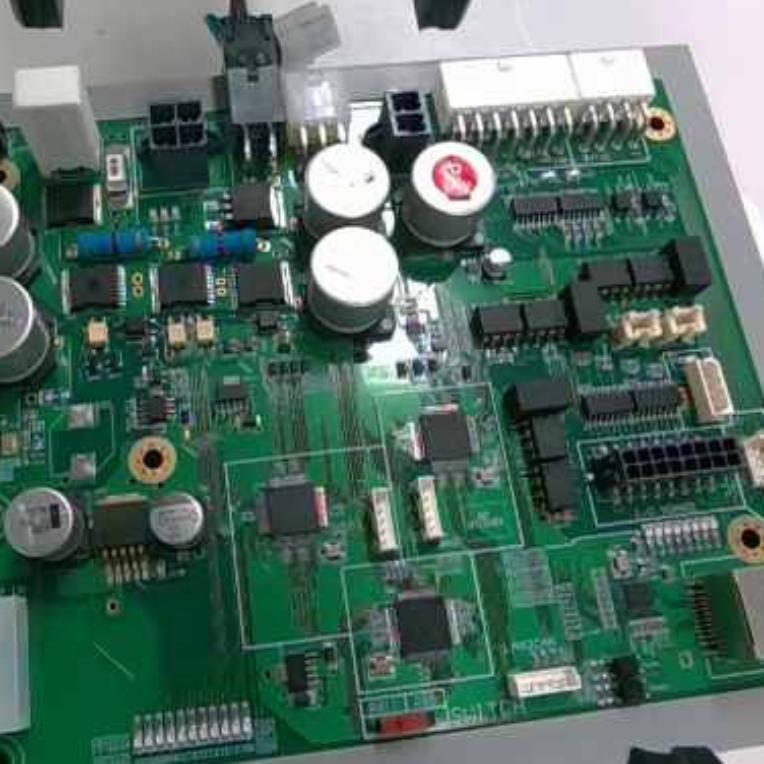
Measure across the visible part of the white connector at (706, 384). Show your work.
Actual size ≈ 1.3 cm
Opposite edges: (699, 360), (717, 418)
Apparent size = √((717 − 699)² + (418 − 360)²) = 61 px
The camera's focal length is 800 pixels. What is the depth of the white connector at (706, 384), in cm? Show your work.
Depth = focal length × actual size ÷ apparent size = 800 × 1.3 ÷ 61 = 17.0 cm
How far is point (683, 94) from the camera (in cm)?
19.6
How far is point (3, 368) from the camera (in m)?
0.154
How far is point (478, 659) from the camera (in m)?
0.152
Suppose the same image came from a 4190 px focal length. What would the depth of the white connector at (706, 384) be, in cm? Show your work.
Depth = focal length × actual size ÷ apparent size = 4190 × 1.3 ÷ 61 = 89.3 cm
